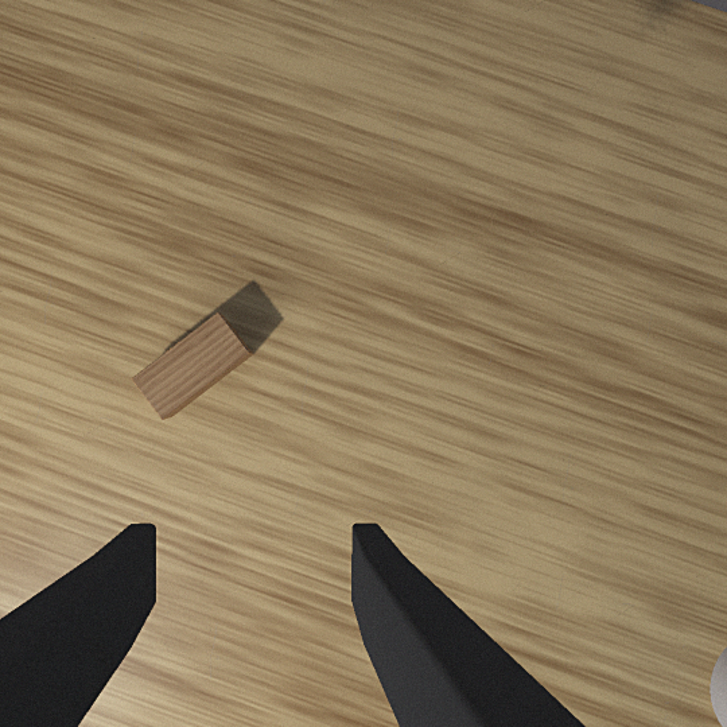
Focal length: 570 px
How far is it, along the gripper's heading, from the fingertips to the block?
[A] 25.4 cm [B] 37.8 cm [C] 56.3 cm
A
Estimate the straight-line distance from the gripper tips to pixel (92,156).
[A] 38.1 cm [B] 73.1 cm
A
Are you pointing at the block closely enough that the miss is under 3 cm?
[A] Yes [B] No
B
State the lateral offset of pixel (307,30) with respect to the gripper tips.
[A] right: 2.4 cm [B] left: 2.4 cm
A
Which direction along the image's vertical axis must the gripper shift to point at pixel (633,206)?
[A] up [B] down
A
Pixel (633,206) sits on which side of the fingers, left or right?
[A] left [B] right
B
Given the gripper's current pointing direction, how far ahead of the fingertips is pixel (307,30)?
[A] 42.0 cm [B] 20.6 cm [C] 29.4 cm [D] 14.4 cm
C
